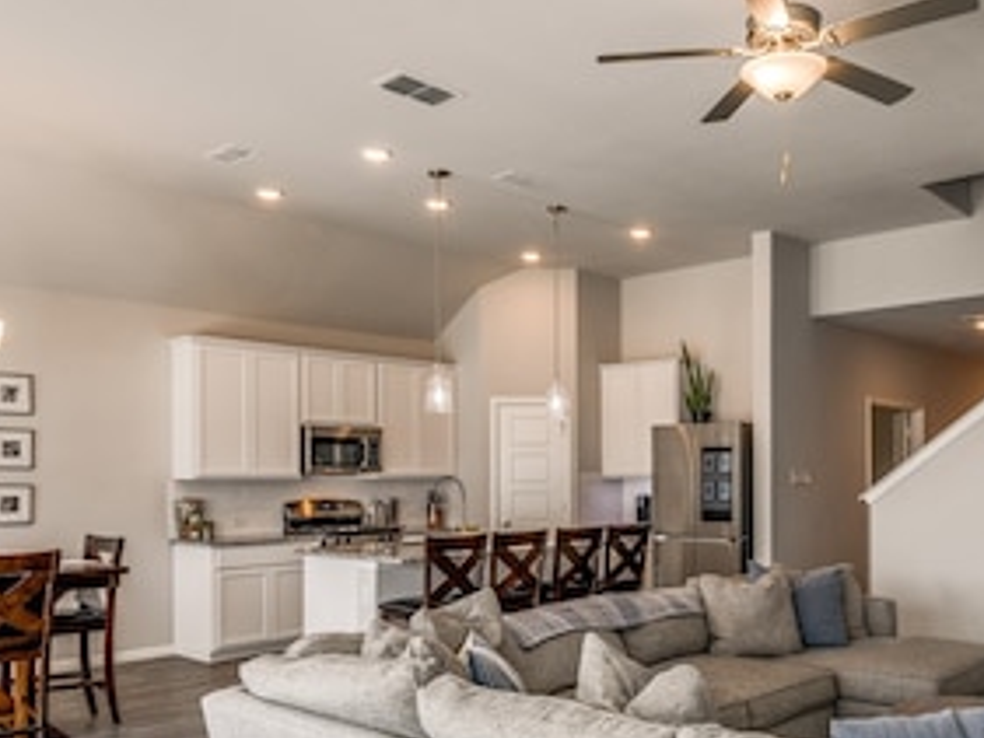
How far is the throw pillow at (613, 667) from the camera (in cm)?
257.2
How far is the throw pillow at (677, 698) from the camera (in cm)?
226.0
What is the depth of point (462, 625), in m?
3.646
